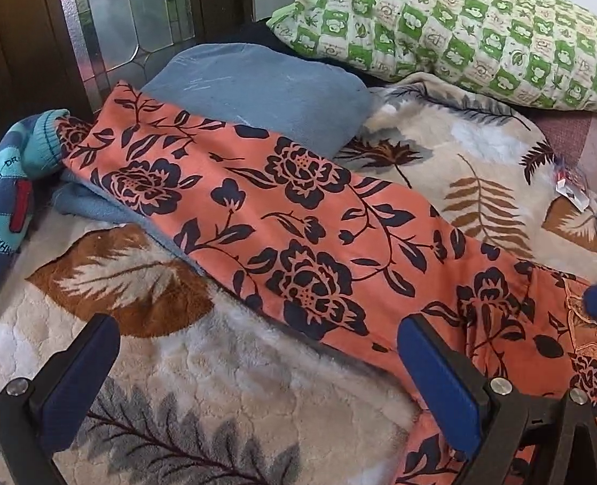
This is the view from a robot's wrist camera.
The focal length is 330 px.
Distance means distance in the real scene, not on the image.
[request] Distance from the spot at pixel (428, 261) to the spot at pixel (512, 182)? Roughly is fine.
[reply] Roughly 25 centimeters.
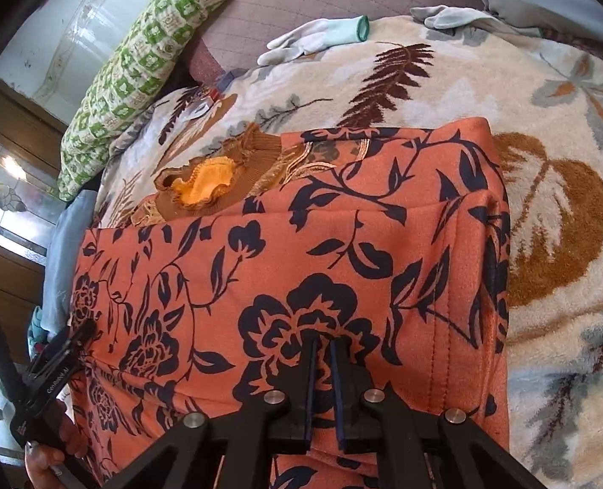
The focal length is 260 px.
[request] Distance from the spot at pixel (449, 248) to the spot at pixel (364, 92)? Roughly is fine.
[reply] Roughly 17 centimeters.
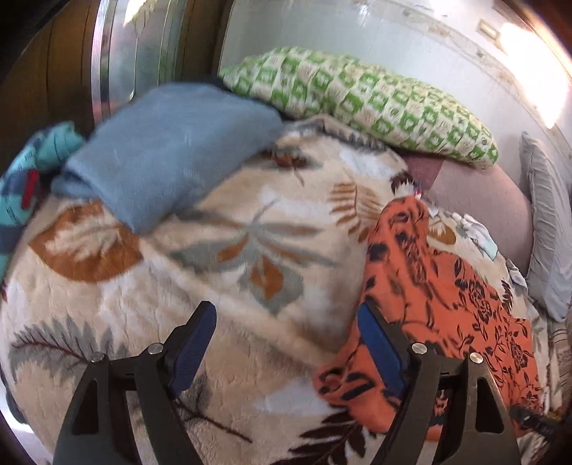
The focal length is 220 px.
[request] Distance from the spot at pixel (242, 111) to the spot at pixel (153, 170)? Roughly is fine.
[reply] Roughly 20 centimeters.
